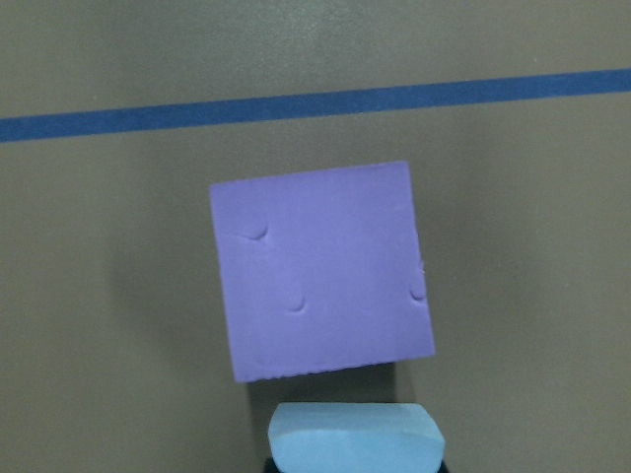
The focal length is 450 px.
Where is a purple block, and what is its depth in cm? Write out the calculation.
Location: (322, 281)
Edges: (222, 284), (420, 257)
Span in the image = sqrt((420 - 222)^2 + (284 - 257)^2) = 200 px
Real span ≈ 6.0 cm
Distance = focal length * real span / span in the image = 450 * 6.0 / 200 = 13.5 cm
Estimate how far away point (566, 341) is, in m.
0.202
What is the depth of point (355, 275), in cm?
13.7
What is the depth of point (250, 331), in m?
0.137
